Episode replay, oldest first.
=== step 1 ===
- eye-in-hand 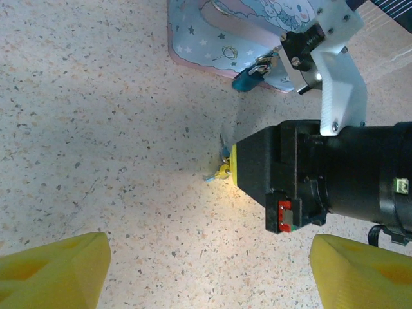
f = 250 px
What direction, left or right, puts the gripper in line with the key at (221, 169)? right
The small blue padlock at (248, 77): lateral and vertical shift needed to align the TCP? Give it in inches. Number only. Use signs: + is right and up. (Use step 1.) (1.5, 1.1)
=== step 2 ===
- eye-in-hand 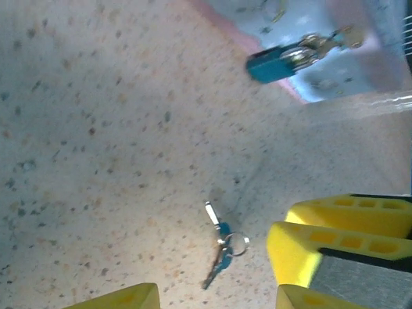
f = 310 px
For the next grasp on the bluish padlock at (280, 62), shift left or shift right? right
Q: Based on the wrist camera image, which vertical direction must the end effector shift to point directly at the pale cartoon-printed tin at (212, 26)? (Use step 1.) up
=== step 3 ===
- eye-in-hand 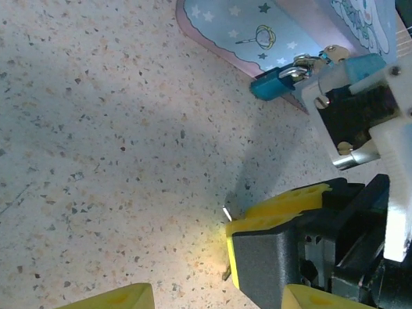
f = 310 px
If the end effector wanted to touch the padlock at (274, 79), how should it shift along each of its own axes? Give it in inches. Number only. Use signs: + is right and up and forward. (1.6, 1.7, 6.4)
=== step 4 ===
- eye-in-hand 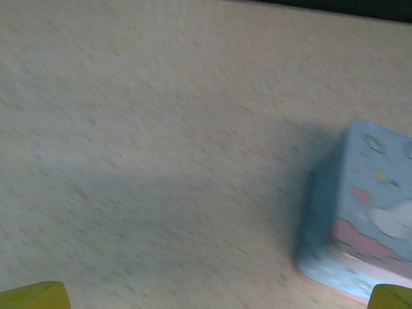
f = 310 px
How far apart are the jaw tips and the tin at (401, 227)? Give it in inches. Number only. 6.9
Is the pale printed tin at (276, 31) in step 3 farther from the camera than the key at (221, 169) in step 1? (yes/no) no
